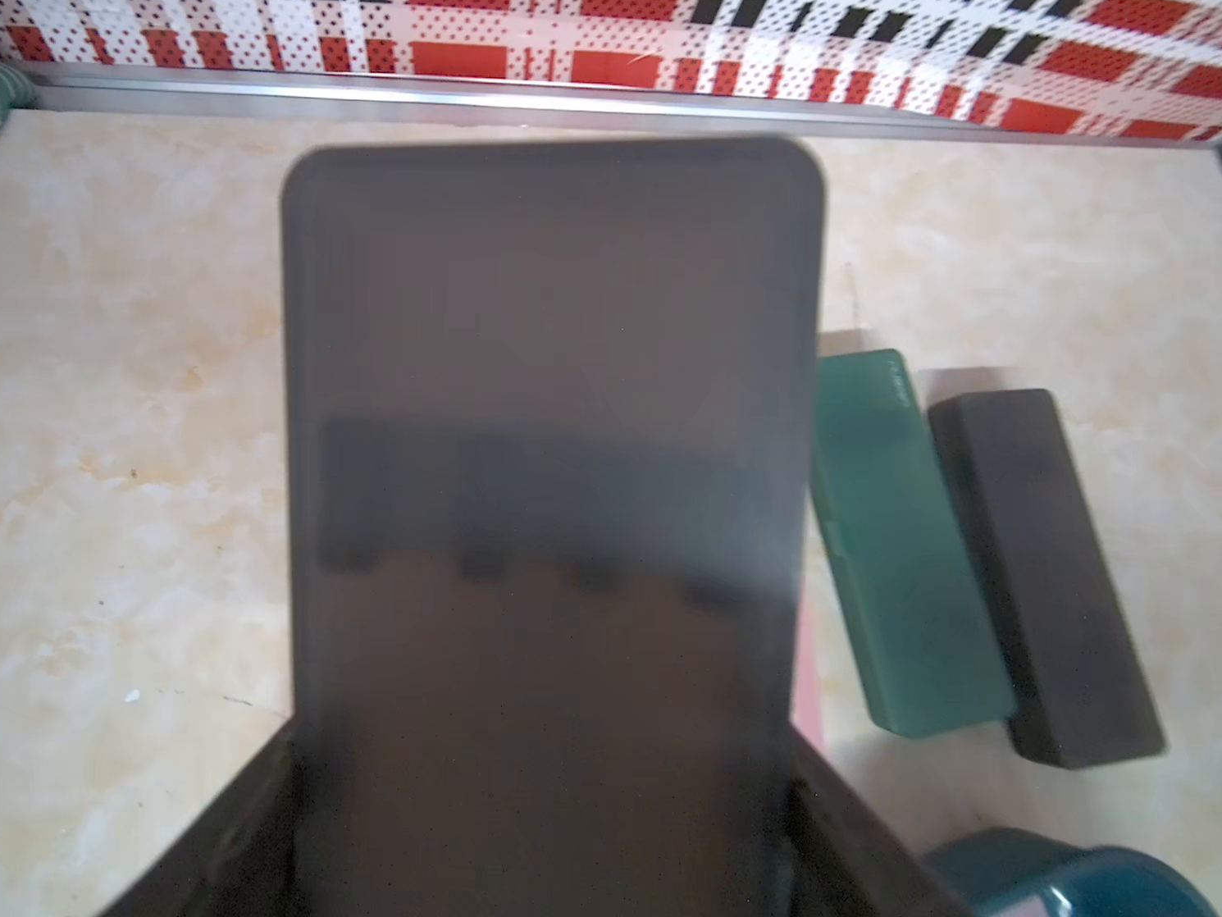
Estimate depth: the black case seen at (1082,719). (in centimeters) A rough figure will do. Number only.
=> 29
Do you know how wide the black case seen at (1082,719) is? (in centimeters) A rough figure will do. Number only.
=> 7
